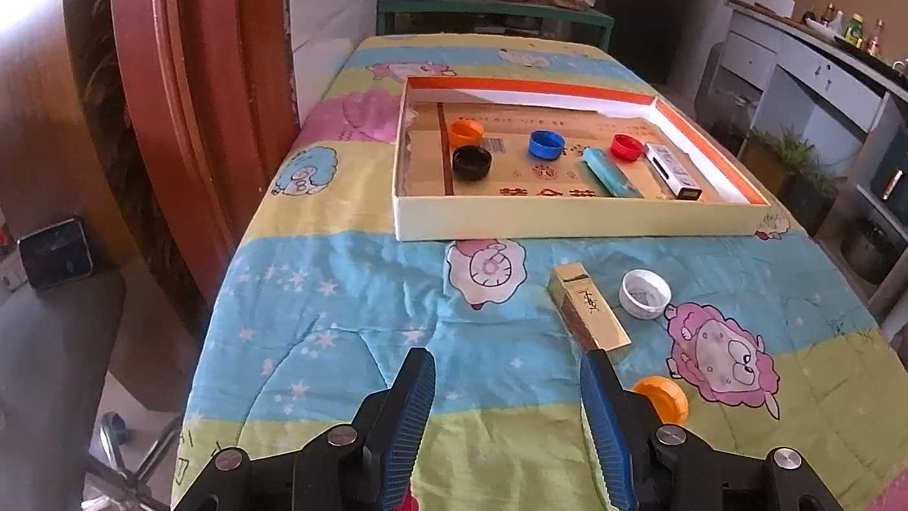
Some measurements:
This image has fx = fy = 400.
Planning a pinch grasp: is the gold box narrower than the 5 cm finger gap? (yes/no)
yes
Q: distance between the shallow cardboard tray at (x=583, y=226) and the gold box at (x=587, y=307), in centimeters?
7.4
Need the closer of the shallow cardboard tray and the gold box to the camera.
gold box
